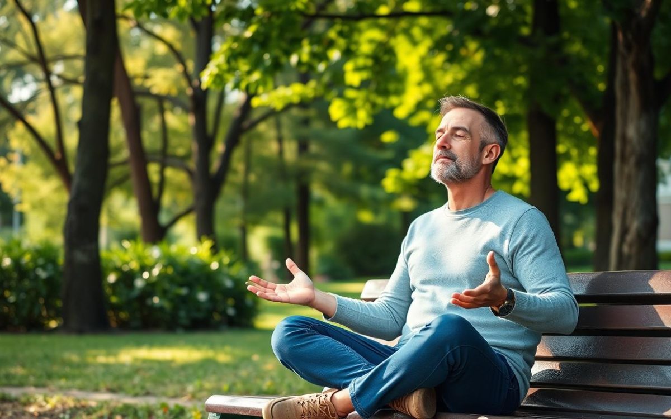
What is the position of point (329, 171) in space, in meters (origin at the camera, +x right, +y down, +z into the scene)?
(-0.23, -1.39, 32.91)

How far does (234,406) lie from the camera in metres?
3.81

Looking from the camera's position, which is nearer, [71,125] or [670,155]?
[670,155]

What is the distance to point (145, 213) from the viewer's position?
19.0m

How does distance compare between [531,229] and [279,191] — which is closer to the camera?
[531,229]

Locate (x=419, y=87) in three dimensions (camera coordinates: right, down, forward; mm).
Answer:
(1488, -2150, 16047)

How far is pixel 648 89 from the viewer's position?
8758mm

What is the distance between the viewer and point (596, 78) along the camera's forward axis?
43.1 feet

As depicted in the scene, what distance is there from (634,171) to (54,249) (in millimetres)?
9482

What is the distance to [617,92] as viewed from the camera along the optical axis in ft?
29.5

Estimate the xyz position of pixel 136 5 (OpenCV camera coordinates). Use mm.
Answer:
(-1884, -1932, 8578)

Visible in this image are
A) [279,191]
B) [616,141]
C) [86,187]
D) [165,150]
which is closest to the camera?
[616,141]

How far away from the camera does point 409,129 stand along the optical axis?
3866 centimetres

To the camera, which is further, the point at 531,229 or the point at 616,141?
the point at 616,141

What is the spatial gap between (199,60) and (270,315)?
5.51 meters

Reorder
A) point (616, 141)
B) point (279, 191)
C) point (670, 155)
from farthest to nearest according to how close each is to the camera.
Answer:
1. point (279, 191)
2. point (670, 155)
3. point (616, 141)

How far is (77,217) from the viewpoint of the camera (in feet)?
42.3

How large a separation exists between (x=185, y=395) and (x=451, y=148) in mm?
4150

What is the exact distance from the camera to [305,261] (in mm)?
31438

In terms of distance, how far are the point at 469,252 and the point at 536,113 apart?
9208 millimetres

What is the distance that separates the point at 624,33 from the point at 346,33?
13.6 ft

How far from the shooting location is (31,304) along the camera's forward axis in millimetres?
13969

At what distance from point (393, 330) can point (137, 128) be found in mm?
14455
